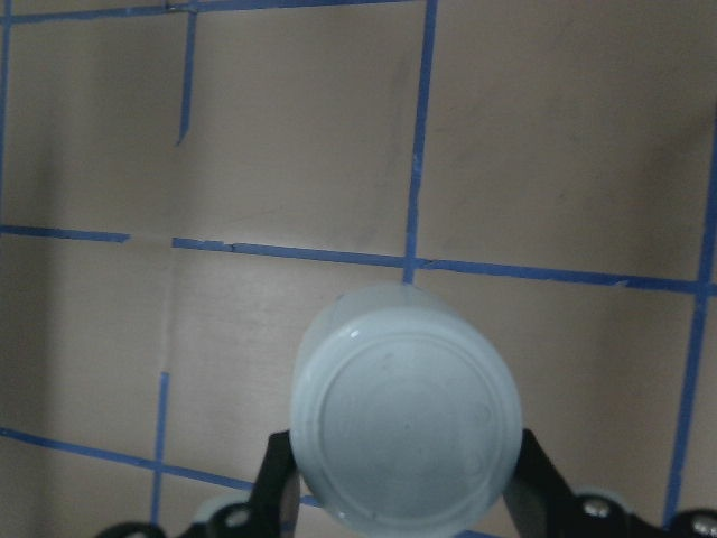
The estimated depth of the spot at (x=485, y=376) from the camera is 5.2 inches.
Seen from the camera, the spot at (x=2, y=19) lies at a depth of 23.3 inches.
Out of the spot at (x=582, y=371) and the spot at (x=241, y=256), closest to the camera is the spot at (x=582, y=371).
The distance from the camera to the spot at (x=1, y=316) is 24.0 inches.
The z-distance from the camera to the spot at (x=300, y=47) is 19.6 inches.
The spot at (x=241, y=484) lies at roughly 21.0 inches from the camera.
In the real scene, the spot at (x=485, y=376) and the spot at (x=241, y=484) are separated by 18.5 inches, point to point.
